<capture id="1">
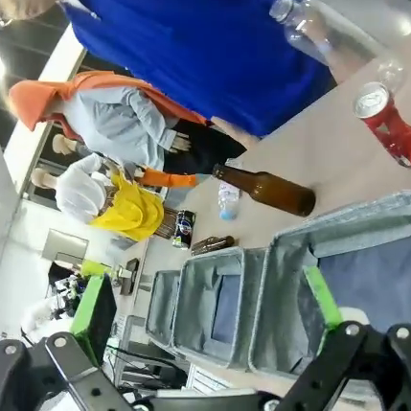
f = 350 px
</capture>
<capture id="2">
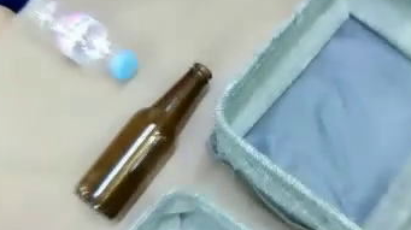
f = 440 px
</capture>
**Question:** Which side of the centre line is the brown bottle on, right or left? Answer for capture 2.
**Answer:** Left

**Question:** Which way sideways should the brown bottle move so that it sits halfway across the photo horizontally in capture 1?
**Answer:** Left

